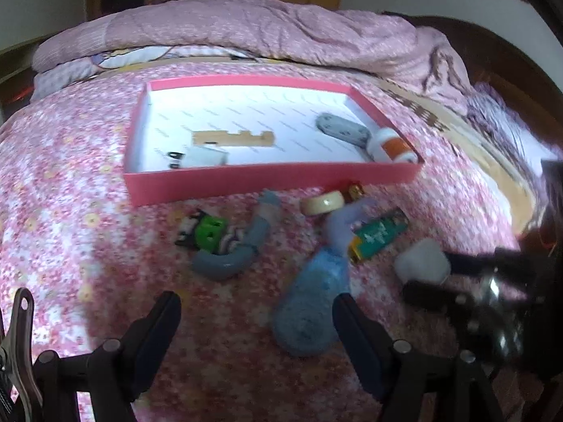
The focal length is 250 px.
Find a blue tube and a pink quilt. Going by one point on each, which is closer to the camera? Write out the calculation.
Blue tube: pixel (208, 264), depth ~ 14.1 cm
Pink quilt: pixel (230, 406), depth ~ 10.8 cm
Compare the depths: 10.8 < 14.1
Answer: pink quilt
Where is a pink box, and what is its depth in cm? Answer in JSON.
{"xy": [195, 182], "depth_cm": 16.5}
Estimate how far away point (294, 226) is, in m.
0.180
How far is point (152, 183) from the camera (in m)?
0.154
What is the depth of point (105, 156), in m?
0.199
